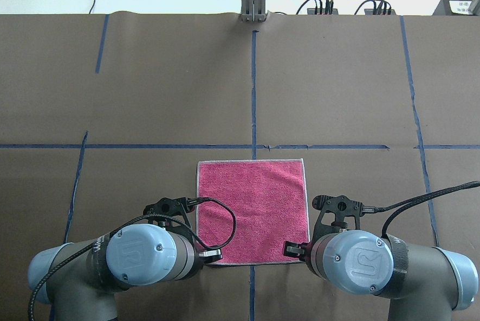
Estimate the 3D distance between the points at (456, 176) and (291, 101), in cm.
42.5
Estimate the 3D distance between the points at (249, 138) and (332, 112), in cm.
21.8
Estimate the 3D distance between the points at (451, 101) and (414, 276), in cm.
64.1
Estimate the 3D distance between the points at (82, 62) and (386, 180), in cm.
81.7
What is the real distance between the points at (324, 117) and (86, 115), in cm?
58.2
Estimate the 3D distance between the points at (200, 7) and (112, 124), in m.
0.526
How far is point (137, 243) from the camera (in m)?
0.466
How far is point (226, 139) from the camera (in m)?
0.902
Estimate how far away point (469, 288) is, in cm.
47.1
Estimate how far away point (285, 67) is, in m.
0.980
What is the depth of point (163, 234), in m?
0.488
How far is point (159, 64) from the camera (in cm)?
97.9
